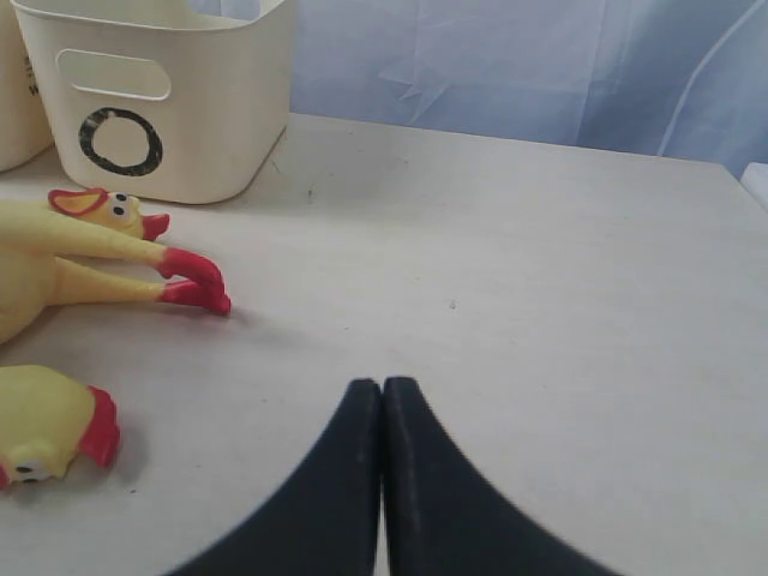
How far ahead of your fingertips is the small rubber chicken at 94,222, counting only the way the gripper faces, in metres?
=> 0.278 metres.
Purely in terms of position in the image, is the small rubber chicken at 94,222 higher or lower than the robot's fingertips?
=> Higher.
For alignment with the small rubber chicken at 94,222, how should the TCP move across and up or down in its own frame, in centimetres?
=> 18.6 centimetres left and 4.0 centimetres down.
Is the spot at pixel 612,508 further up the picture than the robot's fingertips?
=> No.
